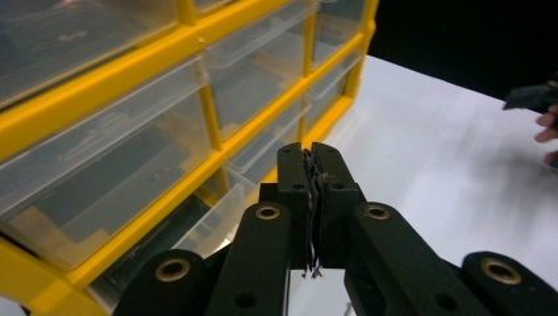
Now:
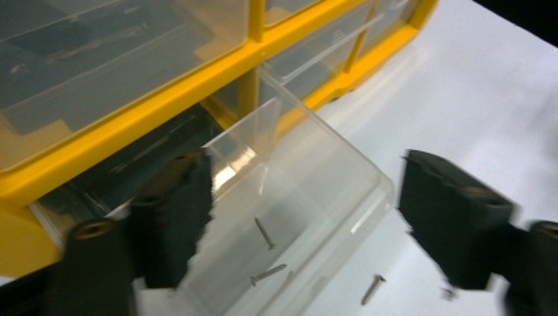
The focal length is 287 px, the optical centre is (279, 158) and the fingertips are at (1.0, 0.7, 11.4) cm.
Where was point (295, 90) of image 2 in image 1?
[250, 176]
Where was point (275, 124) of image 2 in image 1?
[244, 201]
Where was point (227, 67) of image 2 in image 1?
[201, 172]
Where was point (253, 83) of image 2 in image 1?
[223, 175]
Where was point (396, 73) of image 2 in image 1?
[343, 133]
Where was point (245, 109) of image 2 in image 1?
[223, 192]
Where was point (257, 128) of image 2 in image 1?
[233, 203]
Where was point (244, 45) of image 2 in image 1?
[210, 156]
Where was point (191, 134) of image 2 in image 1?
[186, 216]
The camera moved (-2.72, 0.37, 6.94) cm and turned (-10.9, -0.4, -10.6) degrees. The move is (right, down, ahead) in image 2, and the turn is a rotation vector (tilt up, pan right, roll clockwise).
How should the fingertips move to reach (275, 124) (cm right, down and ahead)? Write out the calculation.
Same point in image 1: (244, 201)
Lens distortion: small
Corrected for the turn = (244, 201) rotated by (10.9, 0.4, 10.6) degrees = (244, 139)
Shift in x = 244 - 275 = -31 px
Pixels from centre = 244 - 279 = -35 px
Depth = (focal length * move right - pixels from centre * move ahead) / shift = (287 * (-2.72) - (-35) * 6.94) / (-31) = (-780.64 - (-242.9)) / (-31) = -537.74 / (-31) = 17.3 cm
Right of the camera = (x - centre x) * depth / focal length = (275 - 279) * 17.3 / 287 = -0.2 cm
Down from the camera = (y - centre y) * depth / focal length = (124 - 158) * 17.3 / 287 = -2.0 cm
Offset = (right, down, depth) - fingertips = (-0.2, -2.0, 17.3) - (1.0, 0.7, 11.4) = (-1.2, -2.7, 5.9) cm
Between the fingers? no
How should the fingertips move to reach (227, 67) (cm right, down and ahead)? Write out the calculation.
Same point in image 1: (201, 172)
Lens distortion: small
Corrected for the turn = (201, 172) rotated by (10.9, 0.4, 10.6) degrees = (206, 103)
Shift in y = 103 - 67 = 36 px
Pixels from centre = 103 - 158 = -55 px
Depth = (focal length * move down - pixels from centre * move ahead) / shift = (287 * 0.37 - (-55) * 6.94) / 36 = (106.19 - (-381.7)) / 36 = 487.89 / 36 = 13.6 cm
Right of the camera = (x - centre x) * depth / focal length = (227 - 279) * 13.6 / 287 = -2.5 cm
Down from the camera = (y - centre y) * depth / focal length = (67 - 158) * 13.6 / 287 = -4.3 cm
Offset = (right, down, depth) - fingertips = (-2.5, -4.3, 13.6) - (1.0, 0.7, 11.4) = (-3.5, -5.0, 2.2) cm
Between the fingers? no
